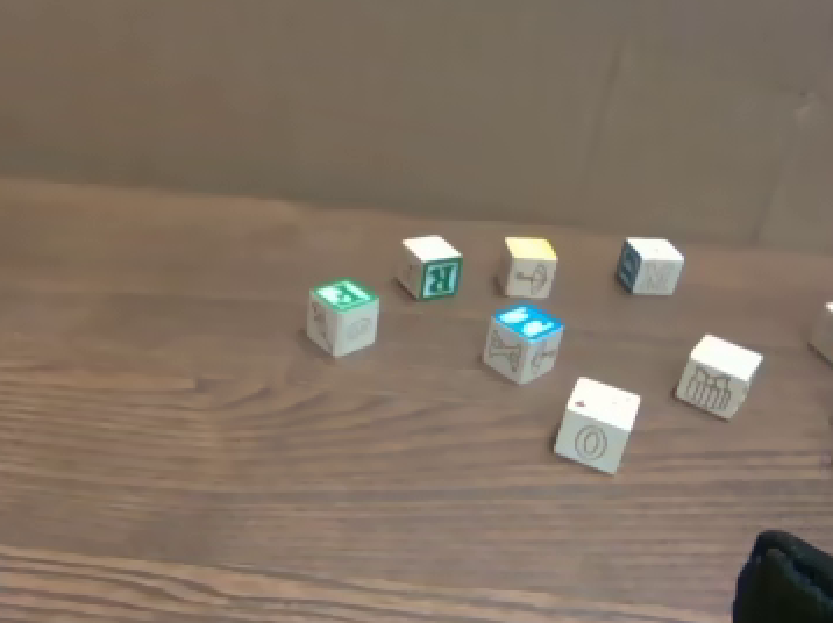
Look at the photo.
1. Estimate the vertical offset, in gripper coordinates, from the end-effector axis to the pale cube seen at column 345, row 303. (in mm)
Down: 112mm
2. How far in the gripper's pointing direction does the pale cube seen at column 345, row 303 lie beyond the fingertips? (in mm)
311mm
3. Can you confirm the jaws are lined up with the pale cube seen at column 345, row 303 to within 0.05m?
No
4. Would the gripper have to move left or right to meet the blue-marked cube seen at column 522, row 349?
Right
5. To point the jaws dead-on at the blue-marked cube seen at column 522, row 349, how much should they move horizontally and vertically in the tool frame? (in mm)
Right: 101mm, down: 129mm
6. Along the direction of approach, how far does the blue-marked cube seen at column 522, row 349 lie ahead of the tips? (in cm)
28.8cm
